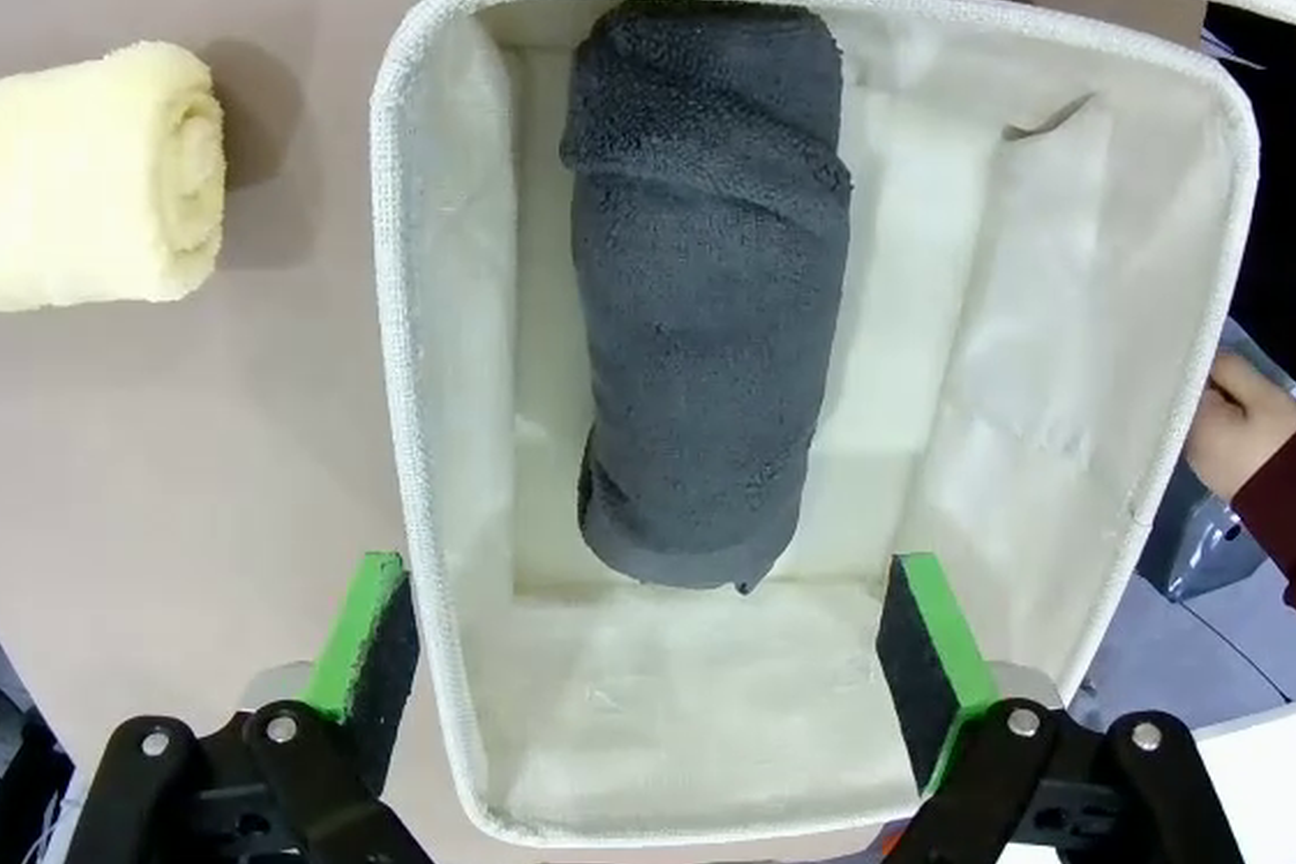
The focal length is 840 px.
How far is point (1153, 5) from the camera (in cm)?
26.7
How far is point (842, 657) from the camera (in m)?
0.345
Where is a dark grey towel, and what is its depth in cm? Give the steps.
Position in the image: (703, 287)
Opposite edges: (579, 290), (840, 301)
Size in the image = √((840 − 579)² + (301 − 290)²) = 261 px
Physical size ≈ 7.7 cm
Depth = focal length × physical size ÷ size in the image = 840 × 7.7 ÷ 261 = 24.8 cm
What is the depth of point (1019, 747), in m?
0.088
